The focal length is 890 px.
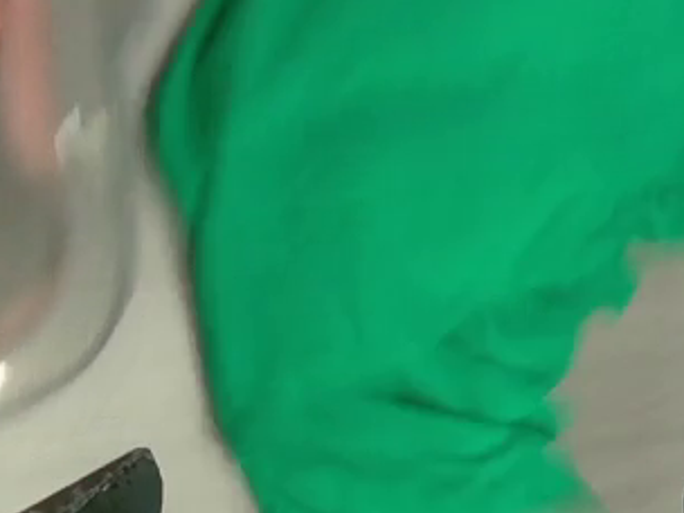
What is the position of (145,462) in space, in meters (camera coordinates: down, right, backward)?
(0.033, -0.031, -0.143)

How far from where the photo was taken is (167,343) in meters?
0.338

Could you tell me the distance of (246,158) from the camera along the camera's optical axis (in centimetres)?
32.4

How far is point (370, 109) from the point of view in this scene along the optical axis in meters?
0.340

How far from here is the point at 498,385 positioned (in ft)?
1.280

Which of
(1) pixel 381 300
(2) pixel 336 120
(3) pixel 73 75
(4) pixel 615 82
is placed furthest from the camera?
(4) pixel 615 82

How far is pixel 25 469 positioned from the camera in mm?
319

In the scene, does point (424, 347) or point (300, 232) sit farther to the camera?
point (424, 347)

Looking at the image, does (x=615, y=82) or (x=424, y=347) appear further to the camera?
(x=615, y=82)

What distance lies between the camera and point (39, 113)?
30.8cm

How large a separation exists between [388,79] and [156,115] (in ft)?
0.280

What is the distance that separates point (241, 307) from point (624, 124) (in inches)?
7.83

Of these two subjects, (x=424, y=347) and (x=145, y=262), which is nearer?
(x=145, y=262)

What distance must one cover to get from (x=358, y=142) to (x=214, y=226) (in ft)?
0.206

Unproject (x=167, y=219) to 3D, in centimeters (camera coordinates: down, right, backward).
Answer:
(-1.3, -6.2, -33.3)

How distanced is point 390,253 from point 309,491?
106mm

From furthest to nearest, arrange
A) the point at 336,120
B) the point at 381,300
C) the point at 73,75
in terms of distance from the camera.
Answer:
1. the point at 381,300
2. the point at 336,120
3. the point at 73,75

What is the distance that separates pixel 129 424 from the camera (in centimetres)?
33.5

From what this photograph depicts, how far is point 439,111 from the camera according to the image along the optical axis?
35.4cm

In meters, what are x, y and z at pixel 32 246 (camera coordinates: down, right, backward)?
(-0.003, -0.103, -0.312)

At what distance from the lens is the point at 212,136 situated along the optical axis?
1.041 feet

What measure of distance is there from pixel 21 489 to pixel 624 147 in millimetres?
295

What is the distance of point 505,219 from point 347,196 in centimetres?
7.9
